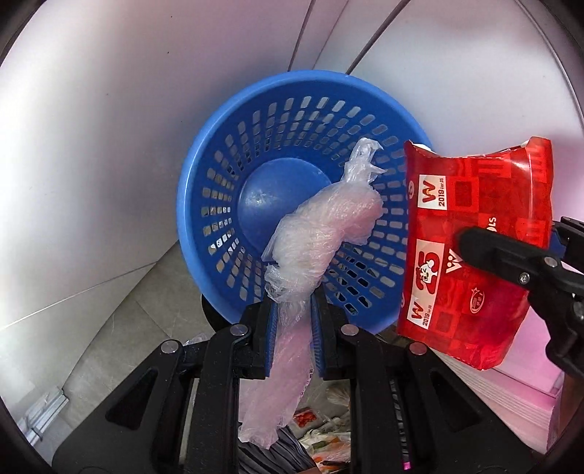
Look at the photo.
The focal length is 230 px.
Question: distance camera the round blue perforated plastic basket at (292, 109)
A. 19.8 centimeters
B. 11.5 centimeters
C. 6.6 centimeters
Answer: A

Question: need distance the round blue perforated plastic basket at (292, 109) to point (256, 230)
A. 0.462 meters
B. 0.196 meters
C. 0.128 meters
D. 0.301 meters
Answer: B

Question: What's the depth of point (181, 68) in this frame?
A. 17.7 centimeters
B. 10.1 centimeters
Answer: B

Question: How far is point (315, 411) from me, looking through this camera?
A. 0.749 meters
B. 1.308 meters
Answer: A

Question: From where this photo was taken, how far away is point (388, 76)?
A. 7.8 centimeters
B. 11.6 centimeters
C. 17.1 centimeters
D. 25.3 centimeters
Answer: C

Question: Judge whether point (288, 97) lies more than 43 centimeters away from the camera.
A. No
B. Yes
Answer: A

